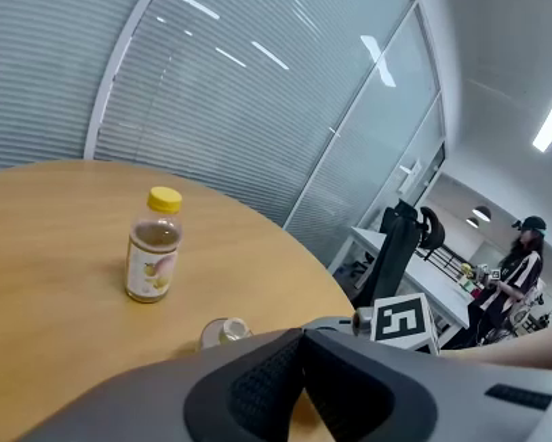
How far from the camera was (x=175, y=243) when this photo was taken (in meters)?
0.272

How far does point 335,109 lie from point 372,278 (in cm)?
95.4

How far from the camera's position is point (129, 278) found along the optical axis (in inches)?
10.44

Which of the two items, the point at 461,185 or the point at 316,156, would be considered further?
the point at 461,185

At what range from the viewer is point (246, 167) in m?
1.011

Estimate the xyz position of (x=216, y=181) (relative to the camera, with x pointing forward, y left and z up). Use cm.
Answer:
(96.5, 28.4, 19.0)

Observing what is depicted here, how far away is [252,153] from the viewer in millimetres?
988

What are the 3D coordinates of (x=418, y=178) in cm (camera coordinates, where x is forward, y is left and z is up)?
(244.0, -197.2, 62.8)

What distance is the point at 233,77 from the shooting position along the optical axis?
2.418ft

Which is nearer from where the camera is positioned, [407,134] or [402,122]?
[402,122]

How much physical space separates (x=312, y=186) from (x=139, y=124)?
3.354 feet

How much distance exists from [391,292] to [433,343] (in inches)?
34.49

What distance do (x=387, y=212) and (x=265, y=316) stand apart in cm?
226.4

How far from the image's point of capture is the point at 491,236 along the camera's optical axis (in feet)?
9.123

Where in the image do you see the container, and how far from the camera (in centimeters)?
(227, 330), 20.5 centimeters

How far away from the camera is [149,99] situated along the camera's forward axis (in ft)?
2.064

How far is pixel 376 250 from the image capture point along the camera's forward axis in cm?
125.2

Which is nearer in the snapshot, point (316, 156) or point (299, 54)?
point (299, 54)
